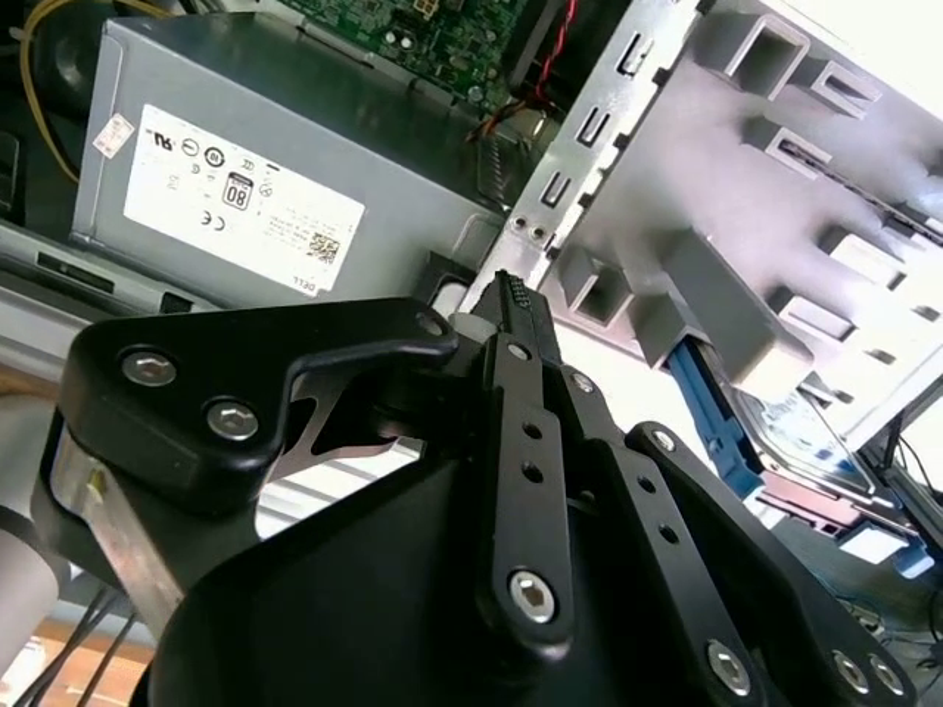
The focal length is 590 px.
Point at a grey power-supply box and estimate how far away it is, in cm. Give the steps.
Location: (263, 170)
Endpoints: (89, 135), (492, 202)
Size in pixels = √((492 − 89)² + (202 − 135)²) = 409 px
True size ≈ 13.8 cm
Distance from the camera = focal length × true size / size in pixels = 590 × 13.8 / 409 = 19.9 cm
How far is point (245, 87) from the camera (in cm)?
18.6
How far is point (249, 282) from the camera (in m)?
0.220
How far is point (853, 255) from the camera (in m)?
0.357
